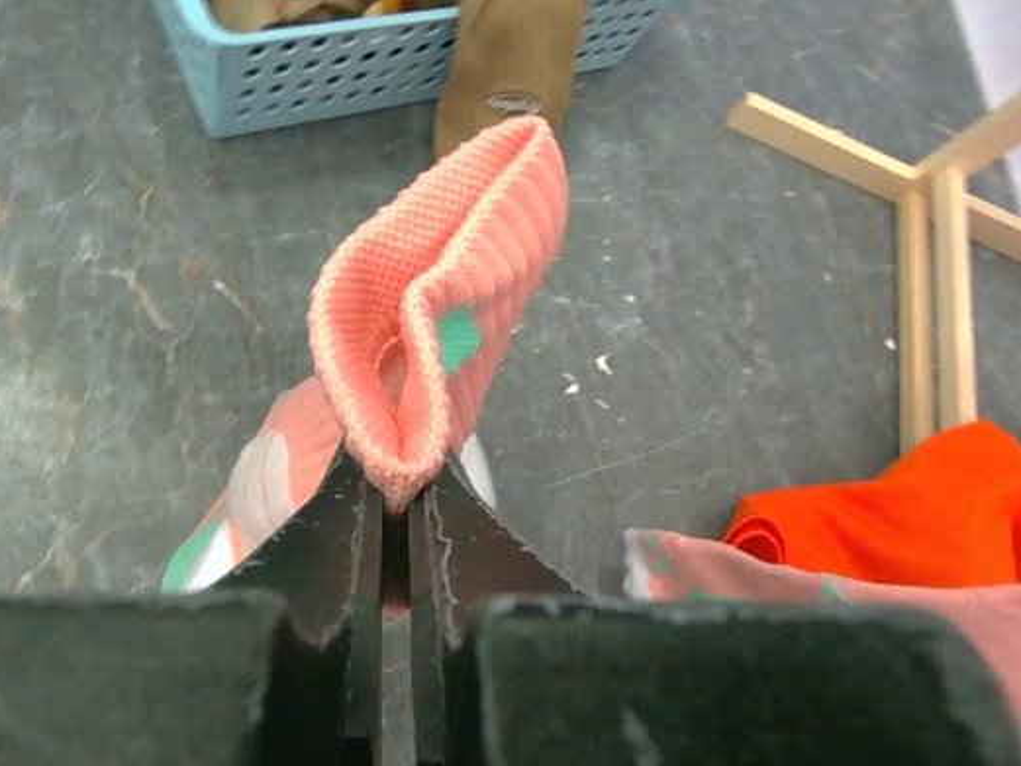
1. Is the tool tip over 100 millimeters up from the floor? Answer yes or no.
yes
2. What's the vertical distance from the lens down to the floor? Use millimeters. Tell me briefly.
It's 367 millimeters up.
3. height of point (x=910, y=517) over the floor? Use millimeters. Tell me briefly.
Its height is 48 millimeters.
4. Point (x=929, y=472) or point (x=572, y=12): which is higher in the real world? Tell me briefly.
It's point (x=572, y=12).
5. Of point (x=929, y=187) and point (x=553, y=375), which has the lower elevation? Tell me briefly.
Point (x=553, y=375) is lower.
